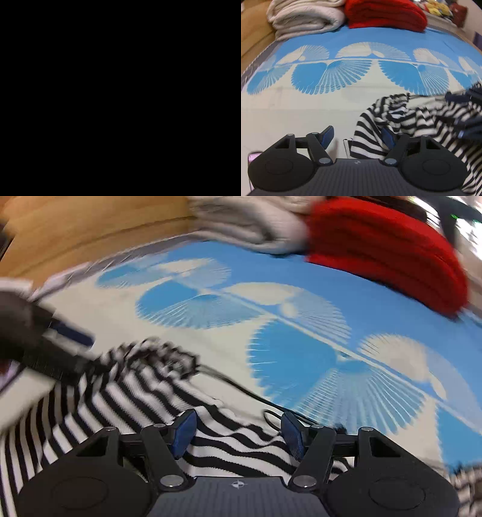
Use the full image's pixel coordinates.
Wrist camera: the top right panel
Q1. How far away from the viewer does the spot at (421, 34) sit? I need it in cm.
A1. about 57.8 cm

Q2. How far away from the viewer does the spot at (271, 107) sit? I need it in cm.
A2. about 25.1 cm

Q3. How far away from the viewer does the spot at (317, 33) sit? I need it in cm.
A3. about 59.2 cm

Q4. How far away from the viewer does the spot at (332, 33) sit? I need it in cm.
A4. about 56.9 cm

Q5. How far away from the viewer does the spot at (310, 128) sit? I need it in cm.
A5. about 21.5 cm

